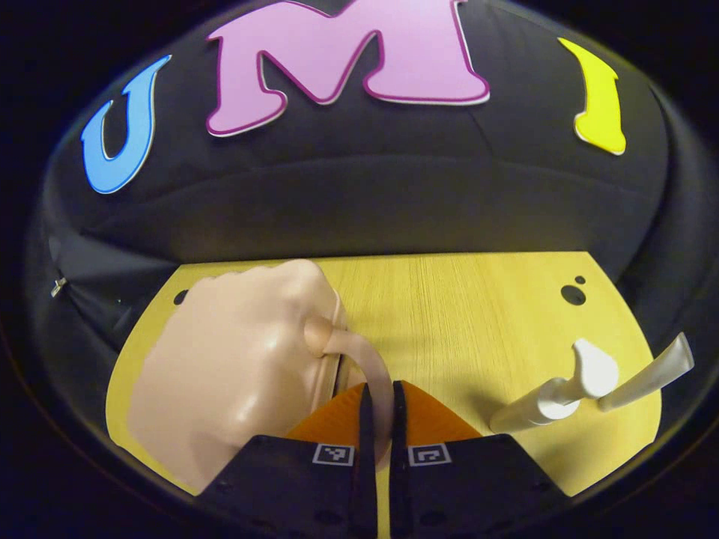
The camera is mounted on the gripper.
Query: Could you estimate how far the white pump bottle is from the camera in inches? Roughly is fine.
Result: Roughly 4 in
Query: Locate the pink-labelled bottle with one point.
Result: No pink-labelled bottle visible
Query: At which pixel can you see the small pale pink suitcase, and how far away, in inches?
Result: <235, 367>, 6 in
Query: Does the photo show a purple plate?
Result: No
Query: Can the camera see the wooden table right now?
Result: Yes
